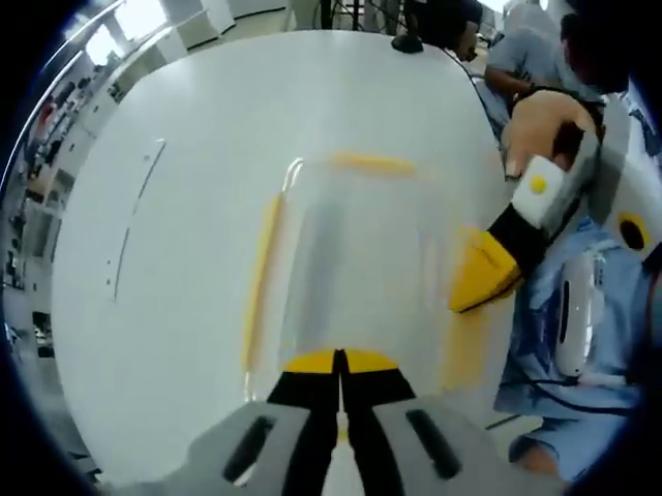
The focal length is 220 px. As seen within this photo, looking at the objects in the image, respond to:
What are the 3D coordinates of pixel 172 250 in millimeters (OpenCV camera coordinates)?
(-206, 5, 217)

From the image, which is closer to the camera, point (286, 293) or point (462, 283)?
point (462, 283)

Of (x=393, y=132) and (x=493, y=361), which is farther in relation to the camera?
(x=393, y=132)

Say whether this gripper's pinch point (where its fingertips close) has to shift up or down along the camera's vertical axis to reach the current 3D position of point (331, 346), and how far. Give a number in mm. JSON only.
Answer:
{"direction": "down", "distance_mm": 44}

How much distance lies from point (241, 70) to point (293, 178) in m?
0.33

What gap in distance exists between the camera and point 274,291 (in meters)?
0.20

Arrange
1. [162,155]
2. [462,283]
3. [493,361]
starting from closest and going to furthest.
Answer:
[462,283], [493,361], [162,155]

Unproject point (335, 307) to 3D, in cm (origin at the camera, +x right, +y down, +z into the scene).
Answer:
(-0.1, 5.7, 20.1)

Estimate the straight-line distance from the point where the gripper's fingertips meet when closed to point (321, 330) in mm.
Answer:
78

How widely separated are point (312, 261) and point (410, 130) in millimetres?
214

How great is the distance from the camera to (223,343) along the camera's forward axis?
19.2cm

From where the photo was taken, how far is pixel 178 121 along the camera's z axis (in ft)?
0.92

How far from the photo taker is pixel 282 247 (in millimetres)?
216

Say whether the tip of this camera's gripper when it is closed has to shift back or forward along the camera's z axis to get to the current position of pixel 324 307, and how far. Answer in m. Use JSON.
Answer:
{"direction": "forward", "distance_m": 0.077}

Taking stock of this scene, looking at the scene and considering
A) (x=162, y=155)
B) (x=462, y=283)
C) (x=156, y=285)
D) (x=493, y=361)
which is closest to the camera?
(x=462, y=283)

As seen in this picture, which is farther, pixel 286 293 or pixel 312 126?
pixel 312 126

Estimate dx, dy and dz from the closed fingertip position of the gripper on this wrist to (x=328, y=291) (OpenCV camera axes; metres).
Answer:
(-0.005, -0.008, 0.080)

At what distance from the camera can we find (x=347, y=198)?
0.23 m

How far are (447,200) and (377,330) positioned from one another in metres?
0.16

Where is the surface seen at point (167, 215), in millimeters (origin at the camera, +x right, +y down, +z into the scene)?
(-232, -43, 230)

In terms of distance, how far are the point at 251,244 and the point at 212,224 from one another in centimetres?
6.0

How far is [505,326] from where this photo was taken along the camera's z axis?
18.9 cm

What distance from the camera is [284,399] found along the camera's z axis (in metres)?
0.06

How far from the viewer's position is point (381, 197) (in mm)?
227

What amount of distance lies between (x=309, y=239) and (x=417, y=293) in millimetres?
121

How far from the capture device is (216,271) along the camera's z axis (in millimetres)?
211

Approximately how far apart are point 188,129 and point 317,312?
1.178ft
